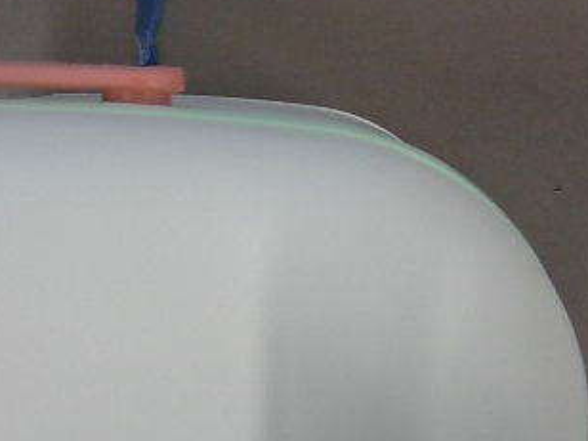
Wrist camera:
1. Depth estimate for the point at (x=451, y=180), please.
approximately 16.4 centimetres
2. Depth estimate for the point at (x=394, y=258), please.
approximately 15.0 centimetres
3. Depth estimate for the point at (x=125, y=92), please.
approximately 17.7 centimetres
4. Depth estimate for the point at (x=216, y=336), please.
approximately 14.8 centimetres
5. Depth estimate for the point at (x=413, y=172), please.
approximately 16.0 centimetres
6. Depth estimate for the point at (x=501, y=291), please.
approximately 15.5 centimetres
